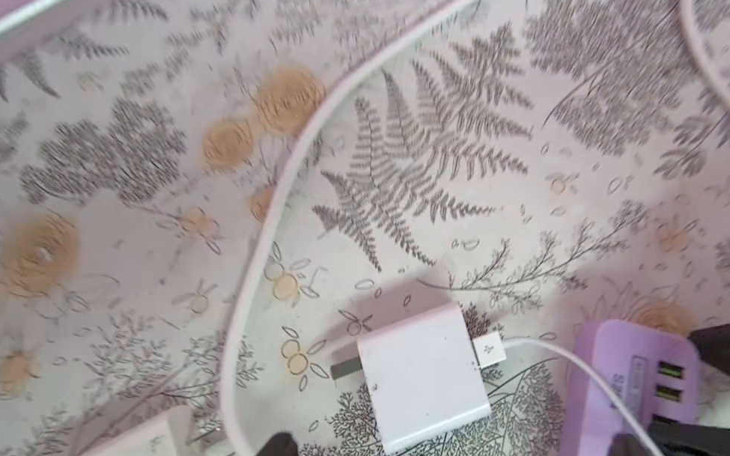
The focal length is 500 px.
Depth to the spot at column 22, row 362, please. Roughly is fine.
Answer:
It's about 29 cm away.
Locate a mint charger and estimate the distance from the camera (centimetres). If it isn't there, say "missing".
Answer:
missing
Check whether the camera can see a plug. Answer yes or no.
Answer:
yes
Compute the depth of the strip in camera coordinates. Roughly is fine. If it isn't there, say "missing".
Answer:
That's 22 cm.
